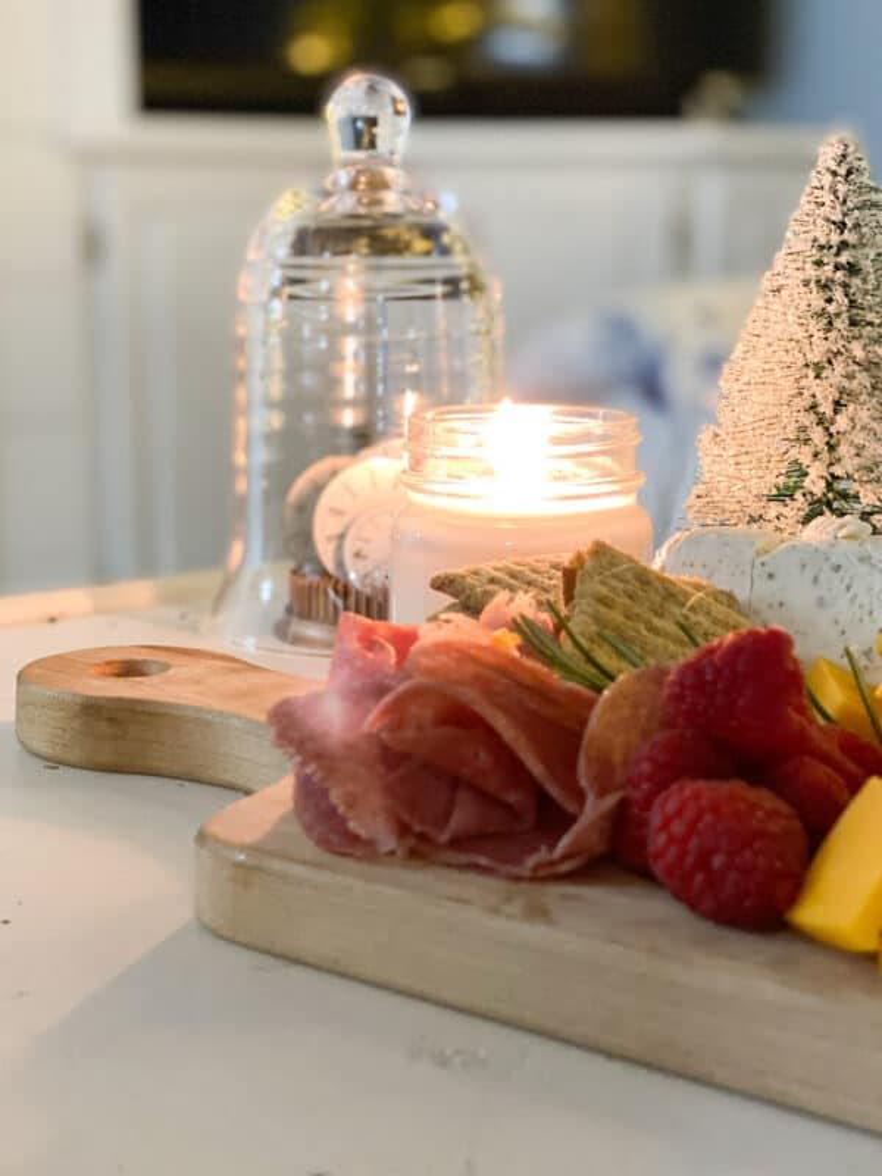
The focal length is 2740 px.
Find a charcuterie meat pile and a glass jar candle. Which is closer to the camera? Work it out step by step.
Charcuterie meat pile: pixel (447, 754), depth ≈ 53.9 cm
Glass jar candle: pixel (512, 493), depth ≈ 69.2 cm
Compare the depths: 53.9 < 69.2
Answer: charcuterie meat pile
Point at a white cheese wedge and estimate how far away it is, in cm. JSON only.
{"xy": [718, 556], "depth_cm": 64.3}
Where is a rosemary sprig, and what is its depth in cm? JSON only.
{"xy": [554, 654], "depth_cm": 58.1}
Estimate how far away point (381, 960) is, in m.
0.533
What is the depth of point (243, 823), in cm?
55.9
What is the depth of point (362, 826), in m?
0.539
